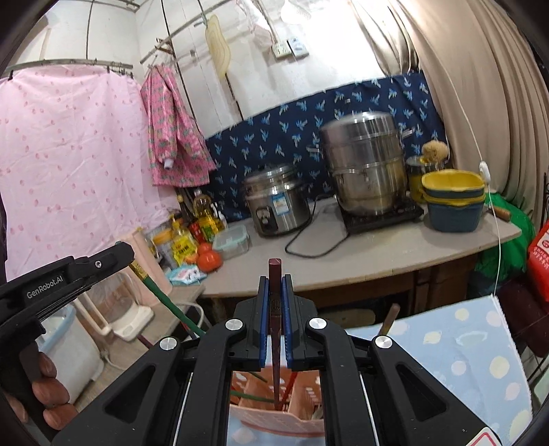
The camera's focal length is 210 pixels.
Along the optical axis, point [187, 286] is offset behind point [343, 136] by 92 millimetres.
The camera is separated from point [419, 161] by 667 millimetres.
The estimated depth of point [215, 103] from the camera is 1021 millimetres.
The range from the camera to point [282, 234] is 861 millimetres.
The range from the camera to point [277, 104] is 971 millimetres.
The distance between the camera and point [227, 288] comes out to 633 millimetres.
